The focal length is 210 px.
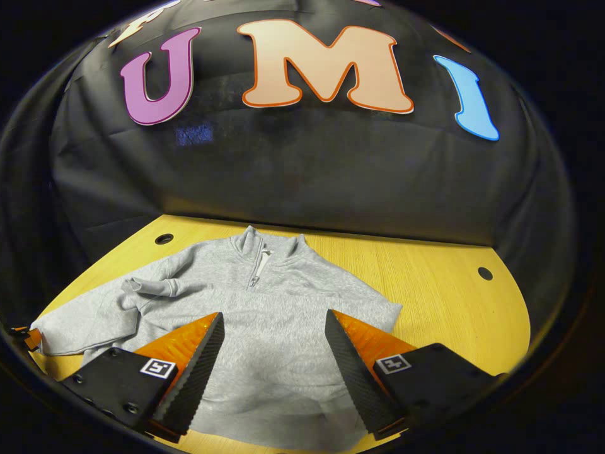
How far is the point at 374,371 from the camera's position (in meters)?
0.067

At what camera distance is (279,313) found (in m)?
0.273

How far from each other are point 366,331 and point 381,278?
0.292 metres

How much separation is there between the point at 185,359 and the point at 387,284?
1.214 feet

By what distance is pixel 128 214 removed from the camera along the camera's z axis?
505 millimetres

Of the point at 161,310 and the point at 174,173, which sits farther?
the point at 174,173

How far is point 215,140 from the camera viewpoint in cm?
40.4

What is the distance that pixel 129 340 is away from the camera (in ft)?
0.571

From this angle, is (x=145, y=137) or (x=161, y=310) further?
(x=145, y=137)

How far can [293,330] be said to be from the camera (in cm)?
24.5

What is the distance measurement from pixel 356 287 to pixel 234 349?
0.220 meters

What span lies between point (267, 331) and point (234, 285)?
13.0cm

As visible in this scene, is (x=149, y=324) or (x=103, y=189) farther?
(x=103, y=189)

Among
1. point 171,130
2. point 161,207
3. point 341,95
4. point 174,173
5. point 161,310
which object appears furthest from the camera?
point 161,207

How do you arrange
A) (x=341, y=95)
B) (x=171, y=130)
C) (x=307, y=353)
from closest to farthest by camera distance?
(x=307, y=353)
(x=341, y=95)
(x=171, y=130)

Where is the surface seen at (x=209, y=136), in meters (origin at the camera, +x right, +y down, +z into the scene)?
(-0.210, -0.246, 0.397)

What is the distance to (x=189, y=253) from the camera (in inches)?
14.84

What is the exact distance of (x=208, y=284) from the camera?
1.053 feet

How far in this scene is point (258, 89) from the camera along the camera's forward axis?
1.080 ft

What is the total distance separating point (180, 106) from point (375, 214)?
0.558 meters

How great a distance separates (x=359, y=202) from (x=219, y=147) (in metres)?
0.358

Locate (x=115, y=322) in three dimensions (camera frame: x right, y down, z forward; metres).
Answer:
(-0.287, 0.172, 0.177)

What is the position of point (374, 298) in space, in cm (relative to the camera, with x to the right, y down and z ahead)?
(11.8, 12.6, 28.9)
